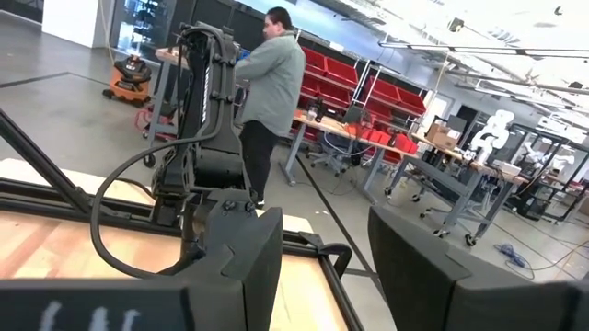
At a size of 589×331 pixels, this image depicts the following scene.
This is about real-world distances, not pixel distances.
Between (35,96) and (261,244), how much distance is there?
406.4 cm

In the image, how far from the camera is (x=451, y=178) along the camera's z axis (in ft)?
10.691

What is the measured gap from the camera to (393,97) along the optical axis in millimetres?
4646

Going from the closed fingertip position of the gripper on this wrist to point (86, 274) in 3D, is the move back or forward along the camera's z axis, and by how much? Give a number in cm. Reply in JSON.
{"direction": "forward", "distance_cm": 34.7}

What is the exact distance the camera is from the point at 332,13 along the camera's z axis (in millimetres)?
4992

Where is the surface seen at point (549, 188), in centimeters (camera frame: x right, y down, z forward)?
(416.1, 36.1, 478.4)

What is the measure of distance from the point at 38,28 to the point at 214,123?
23.382ft

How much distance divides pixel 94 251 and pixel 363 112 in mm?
3217

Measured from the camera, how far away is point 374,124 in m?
3.555

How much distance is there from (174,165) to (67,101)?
3.531 meters

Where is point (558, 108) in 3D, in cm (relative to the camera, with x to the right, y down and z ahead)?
(441.6, -97.7, 491.8)

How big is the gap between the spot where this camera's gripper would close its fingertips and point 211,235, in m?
0.225

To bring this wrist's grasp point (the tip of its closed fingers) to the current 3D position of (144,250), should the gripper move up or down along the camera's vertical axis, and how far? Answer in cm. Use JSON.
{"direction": "down", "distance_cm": 13.6}

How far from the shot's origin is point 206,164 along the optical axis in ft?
1.207

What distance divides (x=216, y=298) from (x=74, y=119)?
11.768ft

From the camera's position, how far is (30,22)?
208.08 inches

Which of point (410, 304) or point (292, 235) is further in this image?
point (292, 235)

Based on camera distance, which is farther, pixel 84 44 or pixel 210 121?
pixel 84 44

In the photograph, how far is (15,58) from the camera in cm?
374.5

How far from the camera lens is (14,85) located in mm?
3076

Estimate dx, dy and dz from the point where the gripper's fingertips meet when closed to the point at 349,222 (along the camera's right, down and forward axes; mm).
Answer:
(522, 530, 2835)

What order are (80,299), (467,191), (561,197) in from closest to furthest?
(80,299) → (467,191) → (561,197)

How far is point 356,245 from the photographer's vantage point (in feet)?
8.467

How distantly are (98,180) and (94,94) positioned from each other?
12.349 ft

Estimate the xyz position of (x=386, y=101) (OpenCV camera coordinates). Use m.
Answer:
(1.393, -1.009, 4.553)

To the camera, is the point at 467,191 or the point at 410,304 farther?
the point at 467,191

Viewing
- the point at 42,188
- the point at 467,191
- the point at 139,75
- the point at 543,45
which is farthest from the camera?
the point at 543,45
